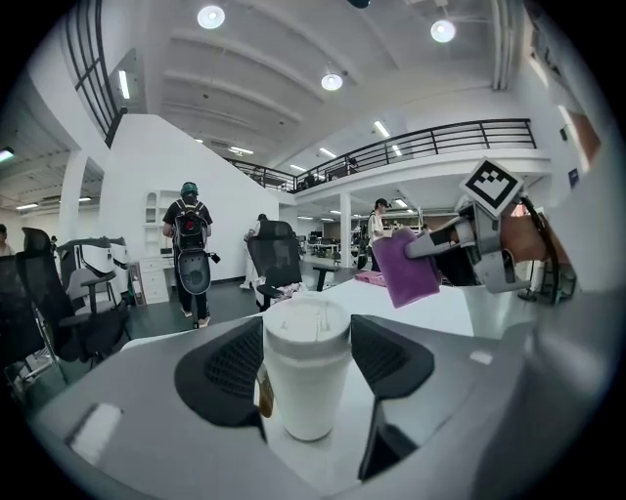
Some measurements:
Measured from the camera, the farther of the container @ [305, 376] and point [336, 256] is point [336, 256].
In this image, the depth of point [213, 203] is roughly 271 cm.
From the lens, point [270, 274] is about 119 cm away.
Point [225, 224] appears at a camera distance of 296 cm.
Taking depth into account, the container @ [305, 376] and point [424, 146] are 539 cm apart.
